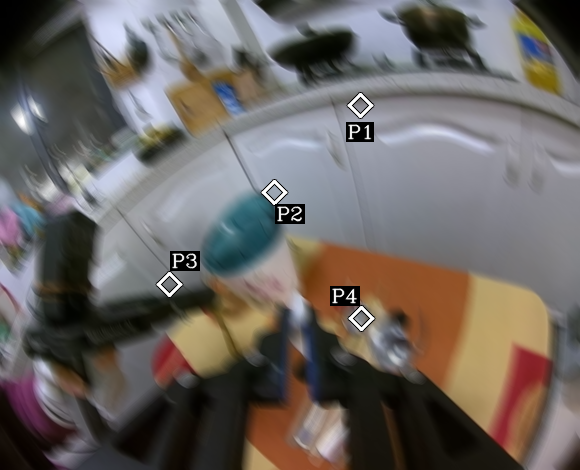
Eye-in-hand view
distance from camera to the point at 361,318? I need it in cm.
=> About 26.3 centimetres.
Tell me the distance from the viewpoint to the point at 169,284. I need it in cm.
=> About 69.2 centimetres.
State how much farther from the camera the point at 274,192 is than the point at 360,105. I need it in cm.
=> About 43.8 centimetres.
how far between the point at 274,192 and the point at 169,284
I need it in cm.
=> About 52.3 centimetres.
